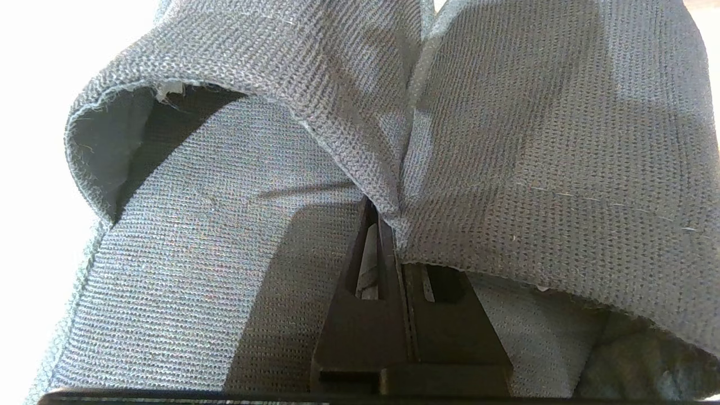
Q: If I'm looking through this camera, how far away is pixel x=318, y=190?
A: 15.3cm
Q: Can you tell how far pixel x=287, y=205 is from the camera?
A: 15.2cm
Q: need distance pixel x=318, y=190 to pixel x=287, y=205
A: 1.4cm
